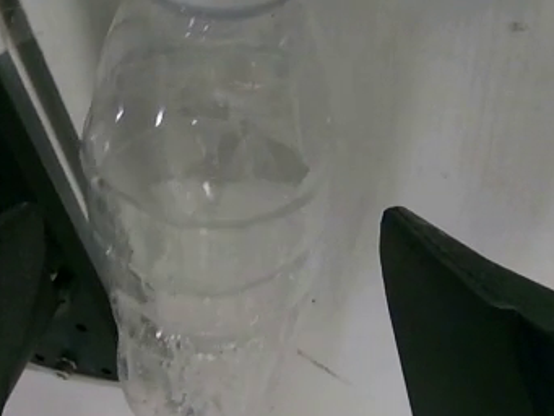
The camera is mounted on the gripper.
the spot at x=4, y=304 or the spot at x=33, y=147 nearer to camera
the spot at x=4, y=304
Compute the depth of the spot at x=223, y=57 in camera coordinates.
around 4.9 inches
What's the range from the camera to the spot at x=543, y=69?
around 6.2 inches
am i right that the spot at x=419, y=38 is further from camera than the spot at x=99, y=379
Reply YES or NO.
NO
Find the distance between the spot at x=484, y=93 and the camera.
around 6.6 inches
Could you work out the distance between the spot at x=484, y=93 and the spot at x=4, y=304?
around 5.0 inches
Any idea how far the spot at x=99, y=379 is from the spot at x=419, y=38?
around 10.6 inches
